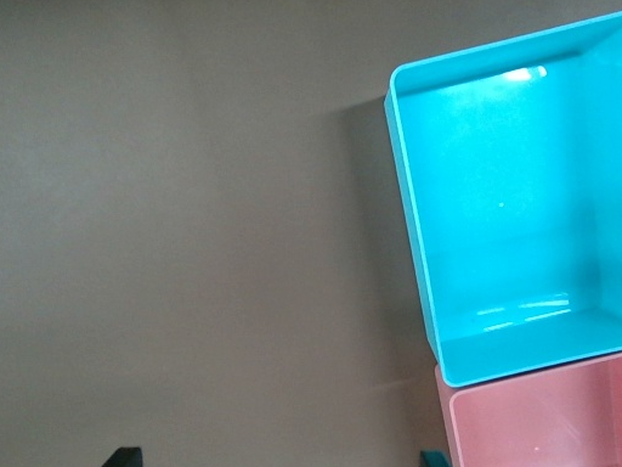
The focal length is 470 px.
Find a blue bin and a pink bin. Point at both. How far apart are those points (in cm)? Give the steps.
Blue bin: pixel (527, 136), depth ≈ 52.7 cm
Pink bin: pixel (569, 446), depth ≈ 62.3 cm
Difference in the image plane ≈ 39.5 cm
Depth difference = 62.3 − 52.7 = 9.6 cm
Straight-line distance = √(difference in the image plane² + depth difference²) = √(39.5² + 9.6²) = 40.6 cm
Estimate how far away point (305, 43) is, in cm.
50.1
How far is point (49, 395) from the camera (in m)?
0.589
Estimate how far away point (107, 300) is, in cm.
56.2
